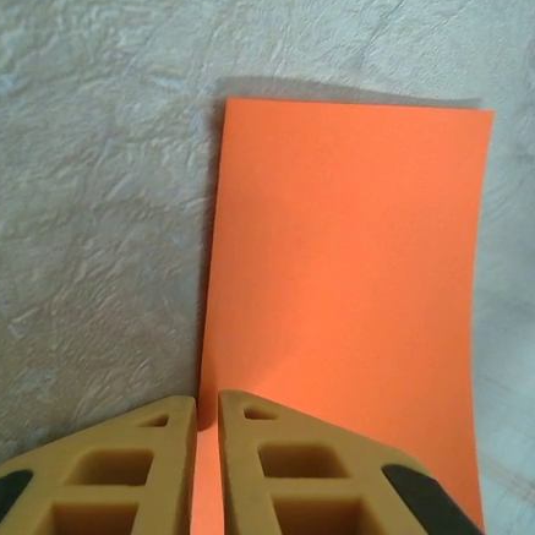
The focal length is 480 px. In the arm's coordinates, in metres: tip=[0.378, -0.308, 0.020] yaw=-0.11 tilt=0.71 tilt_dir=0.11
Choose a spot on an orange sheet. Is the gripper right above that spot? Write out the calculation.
Orange sheet: pixel (343, 254)
Going straight down, the gripper lands at: (200, 410)
Offset right in the picture ≈ 0.042 m
Offset up in the picture ≈ 0.024 m
Picture right, in the arm's axes = (cos(yaw), sin(yaw)) = (cos(-0.11), sin(-0.11)) = (0.994, -0.110)
Picture up, in the arm's axes = (-sin(yaw), cos(yaw)) = (0.110, 0.994)
Move = offset right * picture right + offset up * picture up = 0.042 * (0.994, -0.110) + 0.024 * (0.110, 0.994) = (0.044, 0.019) m
New position = tip + move = (0.378, -0.308) + (0.044, 0.019) = (0.422, -0.289) m
Distance to move = sqrt(0.044^2 + 0.019^2) = 0.048 m
Lined up (within 0.02 m)? 0.048 >= 0.02, so no
